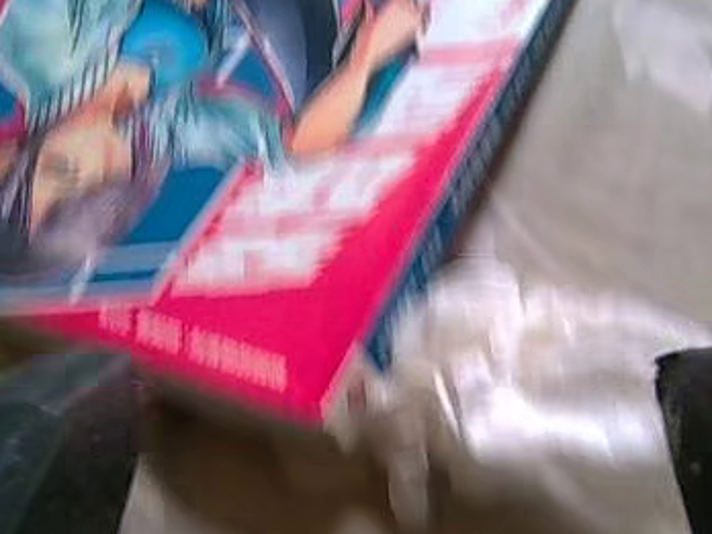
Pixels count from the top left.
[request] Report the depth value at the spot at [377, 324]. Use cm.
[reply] 16.6
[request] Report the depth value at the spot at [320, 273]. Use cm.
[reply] 18.0
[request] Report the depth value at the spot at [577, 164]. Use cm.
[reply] 20.5
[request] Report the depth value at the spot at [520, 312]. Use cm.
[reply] 16.0
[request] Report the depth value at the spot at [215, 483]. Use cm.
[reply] 17.1
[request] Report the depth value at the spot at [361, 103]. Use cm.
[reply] 20.7
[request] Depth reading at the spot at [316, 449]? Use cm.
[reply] 16.6
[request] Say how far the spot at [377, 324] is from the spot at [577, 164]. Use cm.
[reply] 7.4
